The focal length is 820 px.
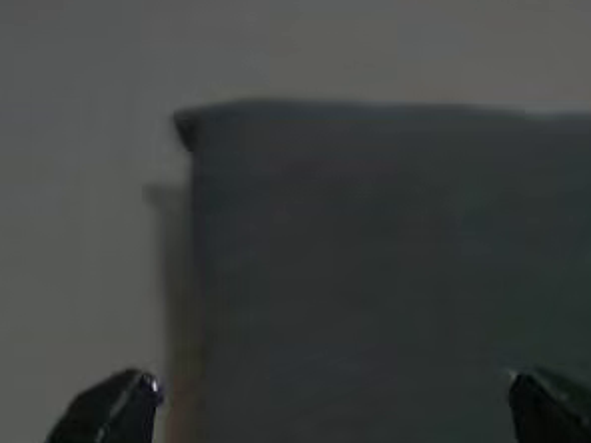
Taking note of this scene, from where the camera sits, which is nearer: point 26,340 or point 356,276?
point 356,276

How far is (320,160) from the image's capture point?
38.9cm

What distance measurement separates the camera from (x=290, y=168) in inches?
15.33

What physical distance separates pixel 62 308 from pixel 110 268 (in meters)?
0.040

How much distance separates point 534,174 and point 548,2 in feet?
1.608

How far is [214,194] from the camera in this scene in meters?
0.399

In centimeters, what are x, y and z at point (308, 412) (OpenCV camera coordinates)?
(0.5, 7.5, 31.1)

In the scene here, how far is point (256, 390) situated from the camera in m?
0.320

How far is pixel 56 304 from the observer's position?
45.3 centimetres

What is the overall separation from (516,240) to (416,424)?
0.096 metres

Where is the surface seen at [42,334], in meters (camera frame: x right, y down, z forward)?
(-0.138, 0.062, 0.436)

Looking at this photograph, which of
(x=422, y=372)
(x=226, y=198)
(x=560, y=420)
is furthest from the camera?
(x=226, y=198)

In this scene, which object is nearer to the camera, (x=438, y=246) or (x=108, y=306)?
(x=438, y=246)

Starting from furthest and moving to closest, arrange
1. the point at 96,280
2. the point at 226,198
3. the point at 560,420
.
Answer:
the point at 96,280, the point at 226,198, the point at 560,420

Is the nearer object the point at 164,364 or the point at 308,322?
the point at 308,322

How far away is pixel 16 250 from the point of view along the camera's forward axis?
0.487m

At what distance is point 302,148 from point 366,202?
0.049m

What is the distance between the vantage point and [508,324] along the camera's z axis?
0.329m

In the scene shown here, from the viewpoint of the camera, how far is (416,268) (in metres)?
0.343

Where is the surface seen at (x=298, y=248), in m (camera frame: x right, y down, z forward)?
(0.001, 0.013, 0.356)

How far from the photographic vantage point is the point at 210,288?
1.198 feet

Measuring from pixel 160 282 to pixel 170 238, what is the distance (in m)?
0.039

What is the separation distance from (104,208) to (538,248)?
0.283m
